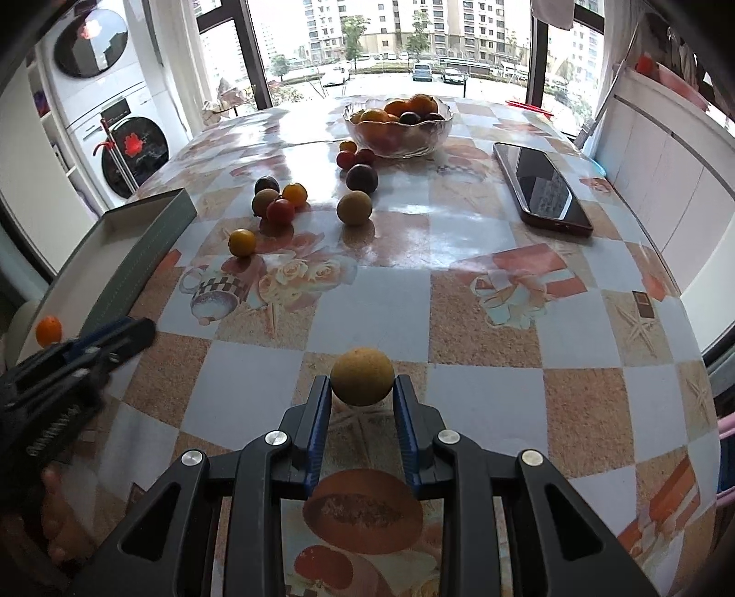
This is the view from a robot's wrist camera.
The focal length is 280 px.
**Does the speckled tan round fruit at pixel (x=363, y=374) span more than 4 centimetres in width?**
no

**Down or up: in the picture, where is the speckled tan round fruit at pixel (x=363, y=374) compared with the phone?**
down

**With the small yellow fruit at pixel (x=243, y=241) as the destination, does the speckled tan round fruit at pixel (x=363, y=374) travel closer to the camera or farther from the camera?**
farther

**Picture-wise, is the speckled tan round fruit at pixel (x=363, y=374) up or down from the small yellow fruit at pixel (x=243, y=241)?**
down

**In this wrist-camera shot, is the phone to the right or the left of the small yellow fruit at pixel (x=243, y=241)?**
right

